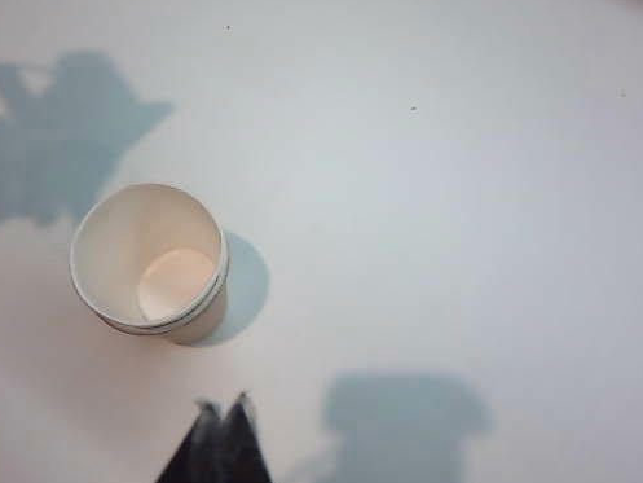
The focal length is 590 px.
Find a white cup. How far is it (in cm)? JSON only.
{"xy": [149, 251], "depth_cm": 38.7}
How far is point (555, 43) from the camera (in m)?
0.472
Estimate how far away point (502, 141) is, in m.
0.436
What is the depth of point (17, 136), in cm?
45.1
